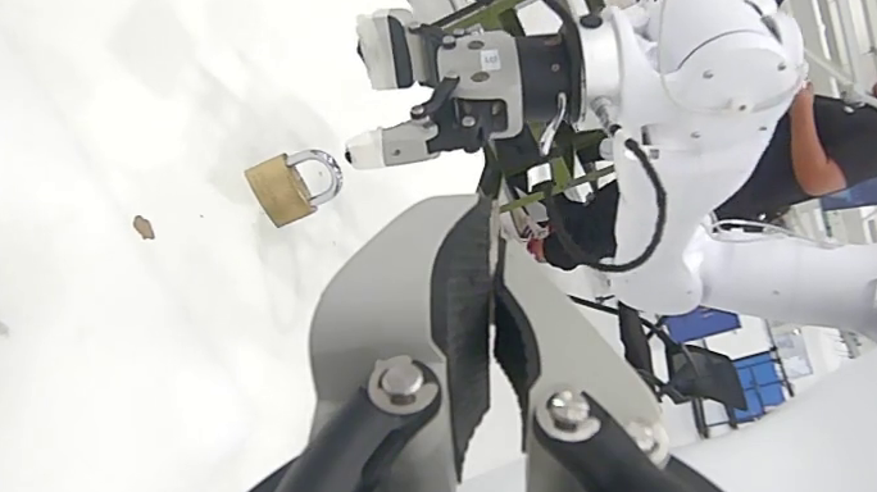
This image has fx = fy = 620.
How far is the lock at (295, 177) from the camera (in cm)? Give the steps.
Real size ≈ 4.4 cm
Endpoints: (283, 154), (313, 213)
Size in the image = √((313 - 283)² + (213 - 154)²) = 66 px
Distance from the camera = focal length · real size / size in the image = 620 · 4.4 / 66 = 41.3 cm
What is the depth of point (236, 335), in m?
0.36
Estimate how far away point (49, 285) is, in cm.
26.6
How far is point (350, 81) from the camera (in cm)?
58.7
